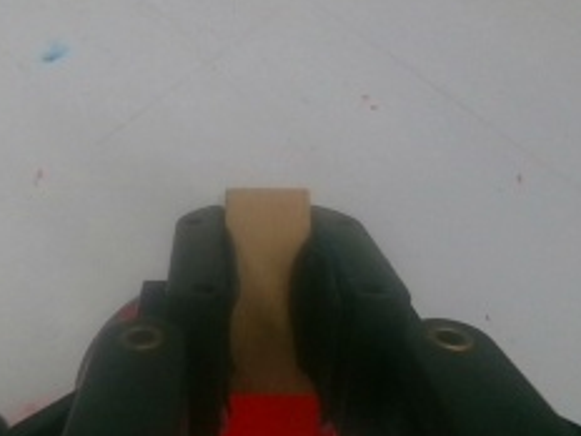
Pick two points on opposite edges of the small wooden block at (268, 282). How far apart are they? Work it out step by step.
Physical size ≈ 3.6 cm
Edge pixels: (267, 188), (270, 391)
Apparent size = √((270 - 267)² + (391 - 188)²) = 203 px
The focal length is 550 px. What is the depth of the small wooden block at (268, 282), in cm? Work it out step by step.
Depth = focal length × physical size / apparent size = 550 × 3.6 / 203 = 9.8 cm
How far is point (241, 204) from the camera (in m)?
0.099
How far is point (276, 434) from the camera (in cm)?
15.7
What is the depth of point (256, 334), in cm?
9.4
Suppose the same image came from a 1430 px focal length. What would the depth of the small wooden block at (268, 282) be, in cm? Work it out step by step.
Depth = focal length × physical size / apparent size = 1430 × 3.6 / 203 = 25.4 cm
